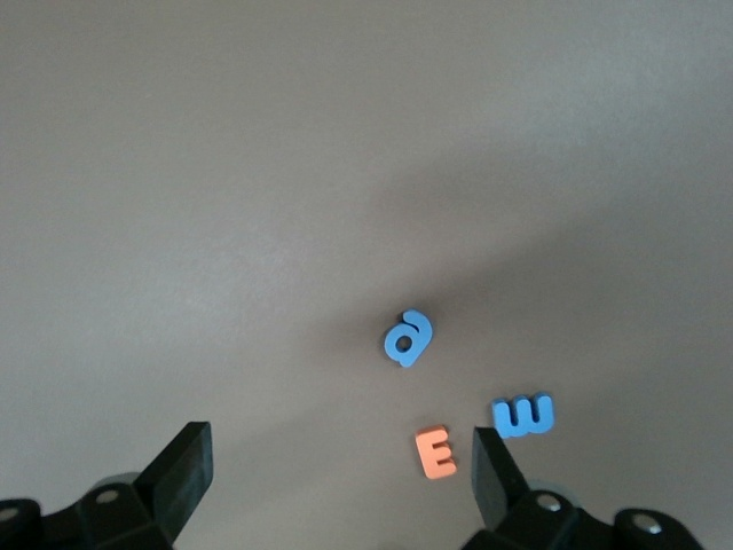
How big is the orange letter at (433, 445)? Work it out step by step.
Actual span ~ 3.5 cm
Opposite edges: (429, 427), (442, 477)
Span in the image = sqrt((442 - 429)**2 + (477 - 427)**2) = 52 px
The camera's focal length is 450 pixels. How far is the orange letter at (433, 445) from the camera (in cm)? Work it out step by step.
Distance = focal length * actual span / span in the image = 450 * 3.5 / 52 = 30.3 cm
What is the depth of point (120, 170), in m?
0.28
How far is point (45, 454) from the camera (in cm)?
29.8
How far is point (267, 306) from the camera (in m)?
0.29
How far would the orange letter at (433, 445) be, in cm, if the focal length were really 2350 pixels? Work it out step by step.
Distance = focal length * actual span / span in the image = 2350 * 3.5 / 52 = 158.2 cm
